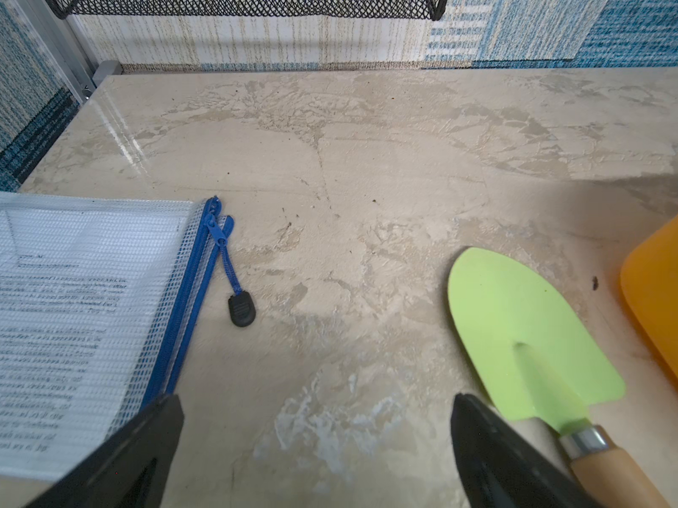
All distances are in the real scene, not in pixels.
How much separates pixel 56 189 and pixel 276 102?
206mm

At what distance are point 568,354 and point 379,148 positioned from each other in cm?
19.0

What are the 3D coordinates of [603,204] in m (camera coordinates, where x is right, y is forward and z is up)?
(0.207, 0.241, 0.037)

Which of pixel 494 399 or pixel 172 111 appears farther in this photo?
pixel 172 111

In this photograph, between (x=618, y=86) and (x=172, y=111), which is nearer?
(x=172, y=111)

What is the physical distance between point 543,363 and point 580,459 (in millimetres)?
41

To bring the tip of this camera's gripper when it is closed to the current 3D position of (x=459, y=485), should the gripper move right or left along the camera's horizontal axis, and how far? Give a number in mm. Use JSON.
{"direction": "right", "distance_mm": 61}

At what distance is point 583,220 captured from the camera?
0.751ft

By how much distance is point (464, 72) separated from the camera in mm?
341

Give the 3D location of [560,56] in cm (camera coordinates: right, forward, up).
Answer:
(28.5, 38.5, 24.0)

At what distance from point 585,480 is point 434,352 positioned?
75 millimetres

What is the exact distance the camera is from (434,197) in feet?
0.755

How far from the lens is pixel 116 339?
14.8cm

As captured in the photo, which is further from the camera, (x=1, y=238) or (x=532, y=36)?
(x=532, y=36)

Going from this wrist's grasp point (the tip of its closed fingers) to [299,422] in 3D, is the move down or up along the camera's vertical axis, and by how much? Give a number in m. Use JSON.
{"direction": "down", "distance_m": 0.030}

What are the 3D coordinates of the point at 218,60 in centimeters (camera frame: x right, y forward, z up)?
(-15.3, 34.2, 22.9)

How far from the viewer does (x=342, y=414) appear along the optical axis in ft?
0.479

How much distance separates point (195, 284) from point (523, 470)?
0.554ft

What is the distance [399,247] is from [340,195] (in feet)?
0.198

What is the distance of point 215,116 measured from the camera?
27.1 centimetres

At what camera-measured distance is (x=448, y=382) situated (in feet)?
0.519

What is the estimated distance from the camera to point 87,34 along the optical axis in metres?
0.308

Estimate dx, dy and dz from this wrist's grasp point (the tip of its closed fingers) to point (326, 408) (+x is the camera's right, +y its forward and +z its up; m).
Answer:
(0.001, 0.050, -0.025)

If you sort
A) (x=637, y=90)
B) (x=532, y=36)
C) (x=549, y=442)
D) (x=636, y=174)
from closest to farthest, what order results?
(x=549, y=442) → (x=636, y=174) → (x=637, y=90) → (x=532, y=36)

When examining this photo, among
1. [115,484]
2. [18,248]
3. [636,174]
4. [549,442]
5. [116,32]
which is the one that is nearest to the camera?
[115,484]

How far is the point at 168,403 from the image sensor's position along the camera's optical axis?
0.083 metres

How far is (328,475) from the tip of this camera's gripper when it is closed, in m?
0.059
